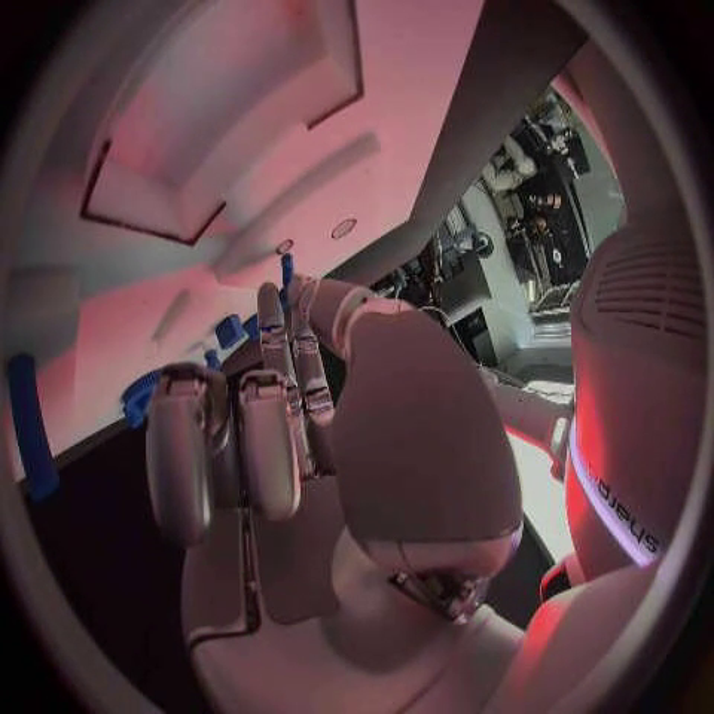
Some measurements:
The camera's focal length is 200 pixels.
nearest to cam (point (375, 155)|point (524, 405))	Point (375, 155).
point (238, 243) depth from viewpoint	90 mm.
distance point (467, 265) to point (375, 155)	1548 mm.
